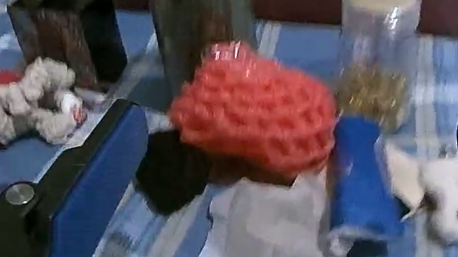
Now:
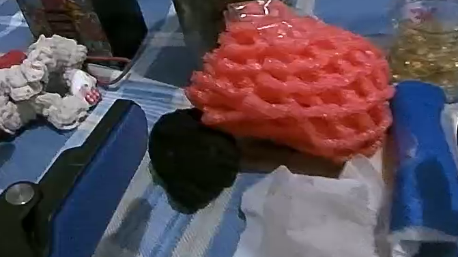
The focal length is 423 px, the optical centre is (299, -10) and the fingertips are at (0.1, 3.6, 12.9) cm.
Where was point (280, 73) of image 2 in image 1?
[245, 102]
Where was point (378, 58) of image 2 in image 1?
[325, 95]
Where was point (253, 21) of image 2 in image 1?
[225, 59]
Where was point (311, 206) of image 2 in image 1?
[267, 210]
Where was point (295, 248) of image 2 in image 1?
[253, 243]
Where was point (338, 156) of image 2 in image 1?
[290, 171]
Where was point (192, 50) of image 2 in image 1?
[170, 81]
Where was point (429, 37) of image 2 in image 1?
[370, 80]
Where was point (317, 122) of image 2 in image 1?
[274, 143]
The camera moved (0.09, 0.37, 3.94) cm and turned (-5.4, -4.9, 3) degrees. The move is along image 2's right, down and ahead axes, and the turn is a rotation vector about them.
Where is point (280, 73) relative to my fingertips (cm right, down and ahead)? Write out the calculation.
Same point in image 1: (245, 102)
Lens distortion: too large to triangulate
Estimated depth ~ 14.4 cm
Right of the camera = (x - centre x) * depth / focal length = (280 - 299) * 14.4 / 423 = -0.6 cm
Down from the camera = (y - centre y) * depth / focal length = (73 - (-10)) * 14.4 / 423 = 2.8 cm
From the fingertips = (right, down, depth) - fingertips = (-0.6, 2.8, 14.4) - (0.1, 3.6, 12.9) = (-0.7, -0.8, 1.5) cm
Between the fingers? no
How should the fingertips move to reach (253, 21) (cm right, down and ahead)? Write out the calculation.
Same point in image 1: (225, 59)
Lens distortion: too large to triangulate
Estimated depth ~ 15.8 cm
Right of the camera = (x - centre x) * depth / focal length = (253 - 299) * 15.8 / 423 = -1.7 cm
Down from the camera = (y - centre y) * depth / focal length = (21 - (-10)) * 15.8 / 423 = 1.2 cm
From the fingertips = (right, down, depth) - fingertips = (-1.7, 1.2, 15.8) - (0.1, 3.6, 12.9) = (-1.8, -2.4, 2.9) cm
Between the fingers? no
